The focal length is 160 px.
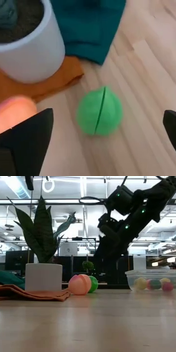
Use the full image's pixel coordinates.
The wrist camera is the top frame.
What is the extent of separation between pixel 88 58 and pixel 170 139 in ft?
0.51

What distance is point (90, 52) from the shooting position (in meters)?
0.23

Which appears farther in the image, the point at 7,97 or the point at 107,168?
the point at 7,97

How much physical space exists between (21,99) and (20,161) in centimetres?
11.6

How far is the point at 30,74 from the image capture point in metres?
0.20

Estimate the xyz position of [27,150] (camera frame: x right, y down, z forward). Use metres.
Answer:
(-0.027, 0.028, 0.071)

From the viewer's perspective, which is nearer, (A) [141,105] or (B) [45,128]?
(B) [45,128]

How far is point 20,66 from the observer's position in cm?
18.1

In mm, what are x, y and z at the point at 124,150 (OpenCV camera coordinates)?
(41, 70, 176)

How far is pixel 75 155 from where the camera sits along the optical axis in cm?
17.7

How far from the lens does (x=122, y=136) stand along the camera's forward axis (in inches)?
7.18

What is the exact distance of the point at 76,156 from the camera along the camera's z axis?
17.7cm

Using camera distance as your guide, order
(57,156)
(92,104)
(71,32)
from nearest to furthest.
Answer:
1. (92,104)
2. (57,156)
3. (71,32)

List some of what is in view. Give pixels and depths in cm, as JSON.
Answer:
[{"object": "white round plant pot", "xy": [17, 49], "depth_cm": 15.6}, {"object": "orange-pink toy fruit", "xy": [10, 114], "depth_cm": 15.5}, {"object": "green ball-shaped toy fruit", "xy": [99, 111], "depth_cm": 14.9}]

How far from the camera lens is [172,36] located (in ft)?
0.79

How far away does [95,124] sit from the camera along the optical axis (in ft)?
0.51

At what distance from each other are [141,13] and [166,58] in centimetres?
9.7

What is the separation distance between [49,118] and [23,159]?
0.102 feet
